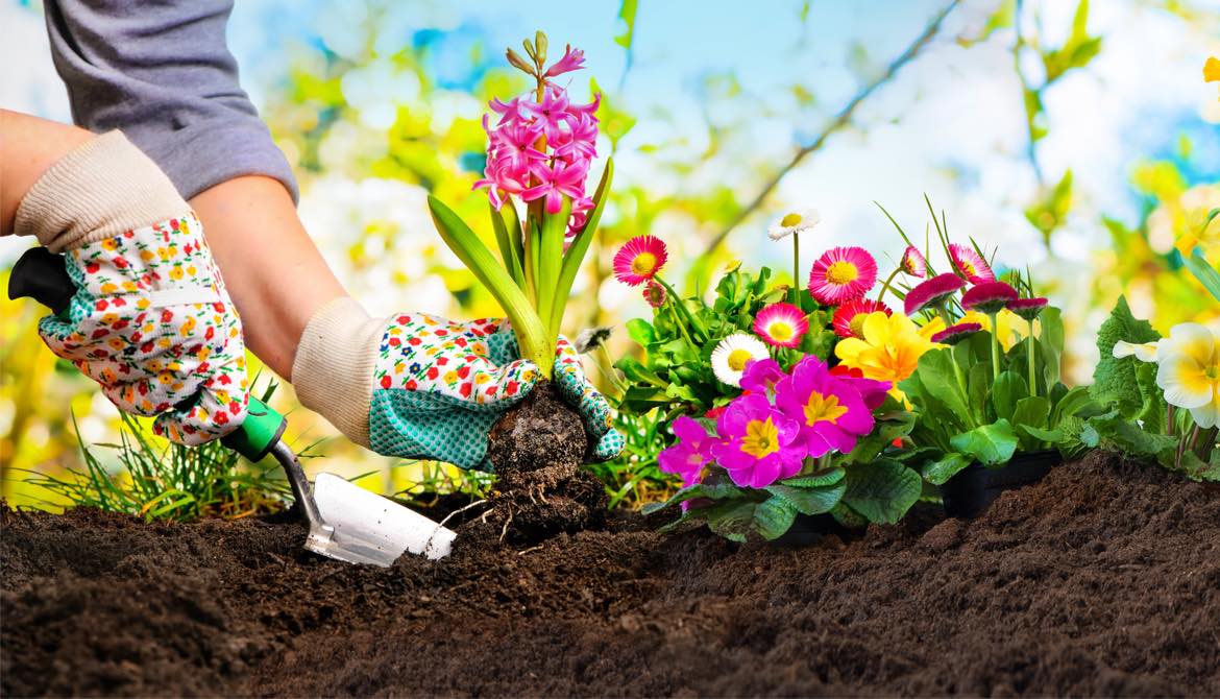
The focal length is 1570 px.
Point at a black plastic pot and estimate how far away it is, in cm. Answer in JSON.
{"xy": [993, 482], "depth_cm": 82.4}
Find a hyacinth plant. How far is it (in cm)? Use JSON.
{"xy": [545, 195], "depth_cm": 90.2}
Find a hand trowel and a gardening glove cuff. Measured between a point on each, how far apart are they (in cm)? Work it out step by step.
Hand trowel: at (258, 438), depth: about 90.5 cm
Gardening glove cuff: at (97, 195), depth: about 83.3 cm
Difference in the image plane: about 15.0 cm
Depth difference = 90.5 - 83.3 = 7.2 cm
Total distance = sqrt(difference in the image plane^2 + depth difference^2) = sqrt(15.0^2 + 7.2^2) = 16.6 cm
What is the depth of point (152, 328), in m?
0.850
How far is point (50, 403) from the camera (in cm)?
121.0
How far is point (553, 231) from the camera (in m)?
0.918
